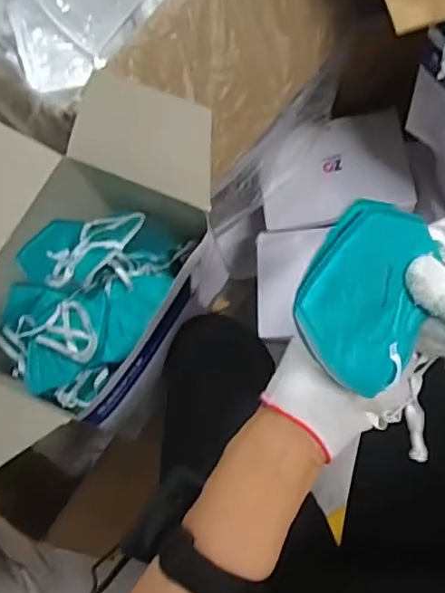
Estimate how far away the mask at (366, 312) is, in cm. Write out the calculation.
Opposite edges: (405, 211), (336, 383)
Physical span ≈ 10.1 cm
Apparent span = √((405 − 336)² + (383 − 211)²) = 185 px
Focal length ≈ 550 px
Distance = focal length × physical span / apparent span = 550 × 10.1 / 185 = 30.0 cm
